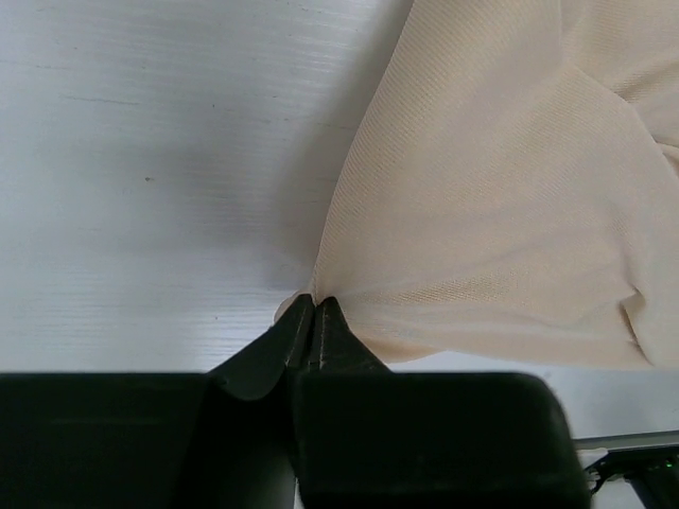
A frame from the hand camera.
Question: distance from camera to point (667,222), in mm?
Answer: roughly 189mm

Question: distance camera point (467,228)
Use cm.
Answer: roughly 17.5cm

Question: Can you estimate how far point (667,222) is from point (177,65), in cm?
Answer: roughly 21.5cm

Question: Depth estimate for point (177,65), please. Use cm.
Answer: roughly 12.4cm

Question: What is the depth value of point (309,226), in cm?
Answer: roughly 17.8cm

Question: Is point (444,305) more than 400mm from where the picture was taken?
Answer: no

